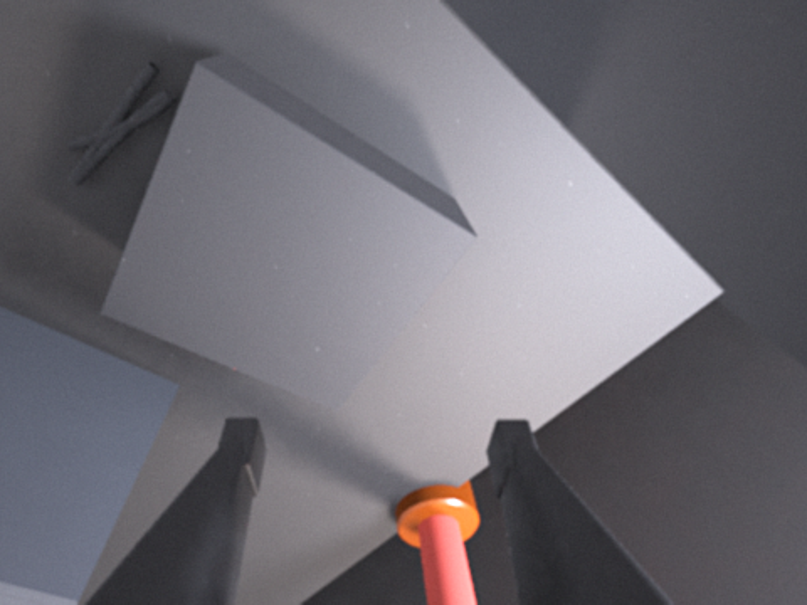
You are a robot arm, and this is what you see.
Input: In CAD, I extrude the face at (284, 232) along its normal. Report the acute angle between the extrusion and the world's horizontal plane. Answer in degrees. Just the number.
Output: 90
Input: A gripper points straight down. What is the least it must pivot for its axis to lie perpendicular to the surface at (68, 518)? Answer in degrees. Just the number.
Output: 90
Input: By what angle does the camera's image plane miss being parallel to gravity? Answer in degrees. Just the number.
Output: 58
